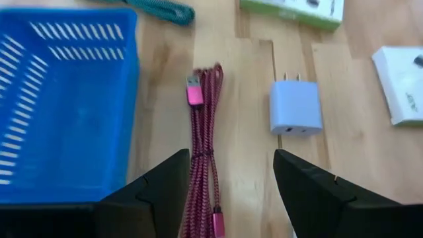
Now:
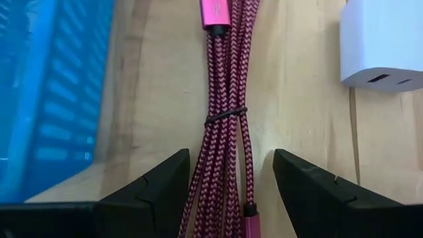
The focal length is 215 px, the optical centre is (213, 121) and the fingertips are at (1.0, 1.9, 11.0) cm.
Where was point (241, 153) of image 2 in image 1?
[211, 176]
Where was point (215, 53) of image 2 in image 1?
[195, 119]
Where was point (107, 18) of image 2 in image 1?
[133, 101]
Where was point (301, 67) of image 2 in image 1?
[248, 122]
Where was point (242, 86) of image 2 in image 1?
[210, 137]
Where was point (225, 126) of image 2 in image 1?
[201, 161]
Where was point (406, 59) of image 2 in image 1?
[303, 119]
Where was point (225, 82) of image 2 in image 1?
[200, 135]
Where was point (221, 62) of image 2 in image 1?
[198, 124]
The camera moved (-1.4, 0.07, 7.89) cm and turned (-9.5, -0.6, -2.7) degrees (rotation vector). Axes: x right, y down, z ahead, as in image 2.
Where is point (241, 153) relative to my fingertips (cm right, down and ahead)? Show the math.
In image 1: (211, 176)
Lens distortion: small
Corrected for the turn = (211, 176) rotated by (9.5, 0.6, 2.7) degrees = (212, 139)
Shift in x = 212 - 241 = -29 px
Pixels from centre = 212 - 213 = -1 px
Depth = (focal length · move right - pixels from centre · move ahead) / shift = (215 · (-1.4) - (-1) · 7.89) / (-29) = (-301 - (-7.89)) / (-29) = -293.11 / (-29) = 10.1 cm
Right of the camera = (x - centre x) · depth / focal length = (241 - 213) · 10.1 / 215 = 1.3 cm
Down from the camera = (y - centre y) · depth / focal length = (153 - 121) · 10.1 / 215 = 1.5 cm
Offset = (right, down, depth) - fingertips = (1.3, 1.5, 10.1) - (1.0, 1.9, 11.0) = (0.3, -0.4, -0.9) cm
If I closed now, would that point be between the fingertips? yes
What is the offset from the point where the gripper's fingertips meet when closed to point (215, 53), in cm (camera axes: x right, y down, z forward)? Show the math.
In image 1: (195, 119)
Lens distortion: small
Corrected for the turn = (195, 119) rotated by (9.5, 0.6, 2.7) degrees = (198, 82)
Shift in y = 82 - 53 = 29 px
Pixels from centre = 82 - 121 = -39 px
Depth = (focal length · move down - pixels from centre · move ahead) / shift = (215 · 0.07 - (-39) · 7.89) / 29 = (15.05 - (-307.71)) / 29 = 322.76 / 29 = 11.1 cm
Right of the camera = (x - centre x) · depth / focal length = (215 - 213) · 11.1 / 215 = 0.1 cm
Down from the camera = (y - centre y) · depth / focal length = (53 - 121) · 11.1 / 215 = -3.5 cm
Offset = (right, down, depth) - fingertips = (0.1, -3.5, 11.1) - (1.0, 1.9, 11.0) = (-0.9, -5.4, 0.1) cm
If I closed now, would that point be between the fingertips? no
